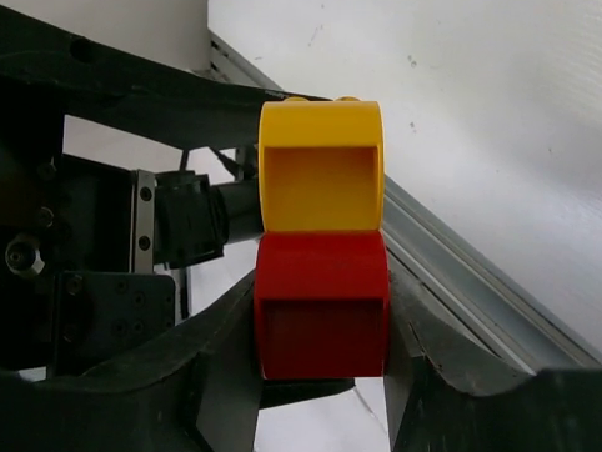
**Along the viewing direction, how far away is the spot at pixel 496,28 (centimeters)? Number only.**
24.4

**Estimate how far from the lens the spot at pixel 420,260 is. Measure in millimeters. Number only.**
344

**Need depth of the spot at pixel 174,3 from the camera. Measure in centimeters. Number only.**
64.5

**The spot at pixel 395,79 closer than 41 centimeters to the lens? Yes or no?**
Yes

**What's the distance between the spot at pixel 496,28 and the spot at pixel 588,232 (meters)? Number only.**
0.114

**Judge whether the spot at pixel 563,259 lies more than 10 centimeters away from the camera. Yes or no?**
Yes

